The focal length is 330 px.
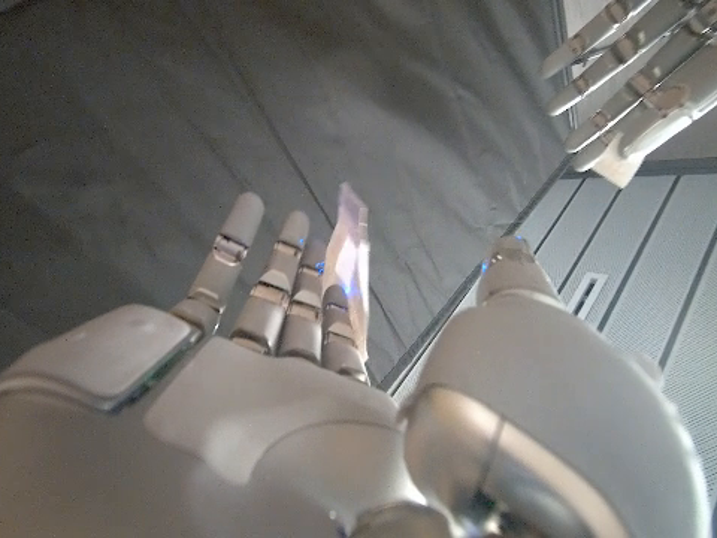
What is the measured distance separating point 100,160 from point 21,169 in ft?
0.232

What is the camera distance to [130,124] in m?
0.373

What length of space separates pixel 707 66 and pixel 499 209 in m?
0.716

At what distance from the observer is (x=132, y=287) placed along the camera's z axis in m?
0.399

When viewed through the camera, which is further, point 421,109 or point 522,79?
point 522,79

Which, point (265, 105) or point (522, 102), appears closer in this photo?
point (265, 105)

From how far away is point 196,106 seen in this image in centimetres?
41.5

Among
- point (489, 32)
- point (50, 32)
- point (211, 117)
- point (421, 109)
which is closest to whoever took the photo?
point (50, 32)

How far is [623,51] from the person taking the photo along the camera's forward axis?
0.875 ft

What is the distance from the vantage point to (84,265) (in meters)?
0.364

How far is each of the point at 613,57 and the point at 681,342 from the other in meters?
1.611

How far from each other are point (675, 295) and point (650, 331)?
23.0cm

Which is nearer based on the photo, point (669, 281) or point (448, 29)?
point (448, 29)

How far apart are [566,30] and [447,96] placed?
1.665ft

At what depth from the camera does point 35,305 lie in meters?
0.342

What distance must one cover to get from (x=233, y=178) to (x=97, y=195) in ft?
0.531

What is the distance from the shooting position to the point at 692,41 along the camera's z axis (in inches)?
9.31

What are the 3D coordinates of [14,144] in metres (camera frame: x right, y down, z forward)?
(-0.351, -0.117, 0.312)

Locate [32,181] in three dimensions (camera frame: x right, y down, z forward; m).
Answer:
(-0.345, -0.085, 0.324)

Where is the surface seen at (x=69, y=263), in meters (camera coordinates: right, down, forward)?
(-0.333, -0.005, 0.354)

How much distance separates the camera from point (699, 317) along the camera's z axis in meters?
1.461

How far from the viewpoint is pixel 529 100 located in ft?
2.956

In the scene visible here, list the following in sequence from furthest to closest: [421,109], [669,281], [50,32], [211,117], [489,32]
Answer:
[669,281] > [489,32] > [421,109] > [211,117] > [50,32]
